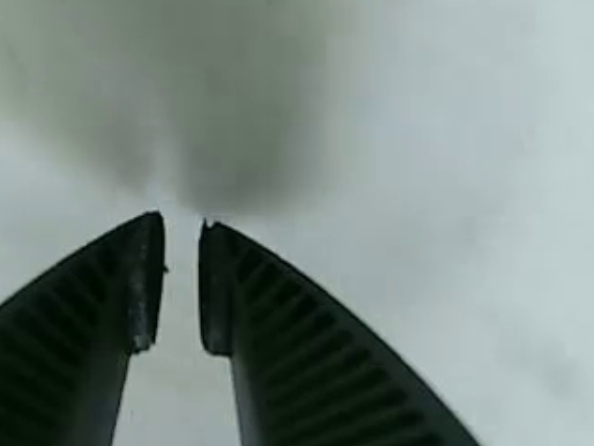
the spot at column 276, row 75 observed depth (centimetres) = 11.1
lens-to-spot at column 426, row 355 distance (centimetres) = 14.3
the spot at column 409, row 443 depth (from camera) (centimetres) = 9.1
